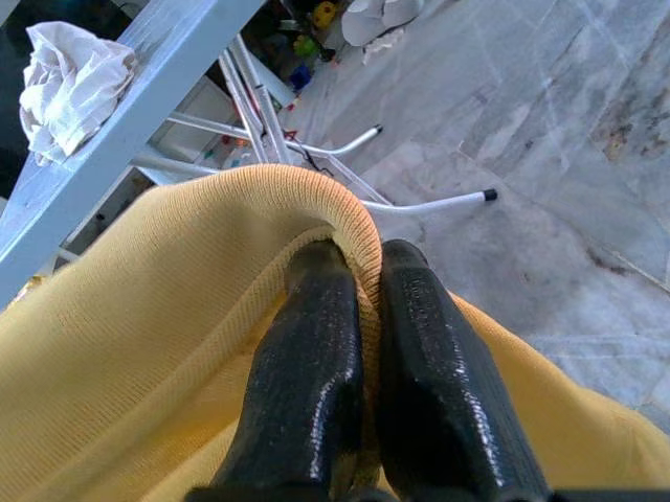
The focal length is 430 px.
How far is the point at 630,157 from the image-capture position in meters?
0.835

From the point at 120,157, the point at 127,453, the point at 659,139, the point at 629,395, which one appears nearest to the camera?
the point at 127,453

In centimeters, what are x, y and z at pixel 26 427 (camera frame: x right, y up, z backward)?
(-7.4, -4.4, -10.2)

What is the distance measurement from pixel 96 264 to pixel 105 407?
0.113ft

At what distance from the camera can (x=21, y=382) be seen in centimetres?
10.2

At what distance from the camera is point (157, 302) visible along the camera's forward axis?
0.322 ft

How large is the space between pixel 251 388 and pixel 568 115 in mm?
1102

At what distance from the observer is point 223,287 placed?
0.098 metres

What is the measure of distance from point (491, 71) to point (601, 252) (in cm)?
64.3

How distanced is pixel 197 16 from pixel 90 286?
1.775 feet

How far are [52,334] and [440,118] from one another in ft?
4.085

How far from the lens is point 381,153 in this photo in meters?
1.314

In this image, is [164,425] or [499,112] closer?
[164,425]

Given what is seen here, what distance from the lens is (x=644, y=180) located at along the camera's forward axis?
801mm

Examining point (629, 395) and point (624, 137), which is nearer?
point (629, 395)

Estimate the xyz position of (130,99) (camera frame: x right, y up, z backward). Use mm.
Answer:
(-259, 186, -535)

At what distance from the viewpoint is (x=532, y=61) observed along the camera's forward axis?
43.69 inches

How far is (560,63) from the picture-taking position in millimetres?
1049

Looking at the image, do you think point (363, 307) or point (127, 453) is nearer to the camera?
point (363, 307)

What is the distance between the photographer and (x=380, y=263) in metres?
0.077

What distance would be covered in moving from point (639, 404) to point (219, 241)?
2.568 feet

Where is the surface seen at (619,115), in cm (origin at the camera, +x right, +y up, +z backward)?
(60.1, 27.7, -89.0)

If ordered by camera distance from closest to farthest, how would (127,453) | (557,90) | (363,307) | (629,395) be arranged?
(363,307) → (127,453) → (629,395) → (557,90)
